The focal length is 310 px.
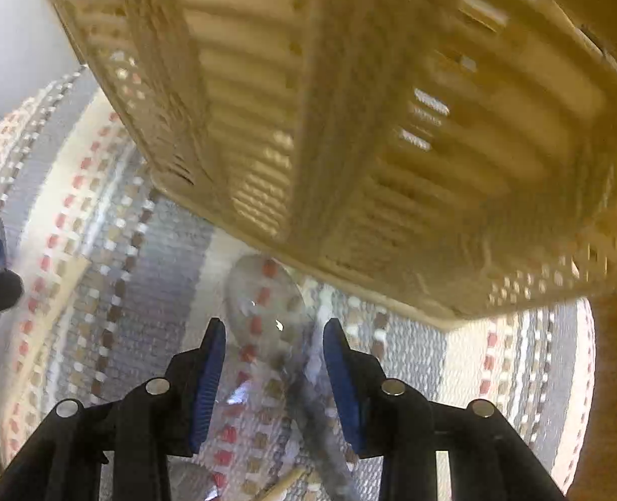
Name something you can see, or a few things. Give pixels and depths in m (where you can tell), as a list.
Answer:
- clear spoon (268, 309)
- basket (378, 128): 0.050 m

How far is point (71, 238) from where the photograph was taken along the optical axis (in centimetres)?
13.2

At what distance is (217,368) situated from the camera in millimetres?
100

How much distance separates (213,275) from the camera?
0.137 m

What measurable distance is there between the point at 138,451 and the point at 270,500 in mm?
93

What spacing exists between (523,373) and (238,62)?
0.197 m

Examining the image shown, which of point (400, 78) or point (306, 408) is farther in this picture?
point (306, 408)

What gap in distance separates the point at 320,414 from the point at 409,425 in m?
0.068

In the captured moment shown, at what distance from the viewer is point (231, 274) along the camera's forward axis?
0.138 metres

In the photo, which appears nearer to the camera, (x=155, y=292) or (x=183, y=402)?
(x=183, y=402)

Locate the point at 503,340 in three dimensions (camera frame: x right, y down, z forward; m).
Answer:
(0.110, 0.049, 0.143)

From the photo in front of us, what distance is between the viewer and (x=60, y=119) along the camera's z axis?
0.155m

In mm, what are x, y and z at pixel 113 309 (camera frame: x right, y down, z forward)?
(-92, 28, 125)

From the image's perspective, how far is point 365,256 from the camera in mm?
107

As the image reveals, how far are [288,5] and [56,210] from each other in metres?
0.177

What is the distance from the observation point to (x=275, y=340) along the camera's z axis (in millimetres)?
131

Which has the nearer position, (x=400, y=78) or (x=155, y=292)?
(x=400, y=78)

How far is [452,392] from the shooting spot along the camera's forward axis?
0.132m
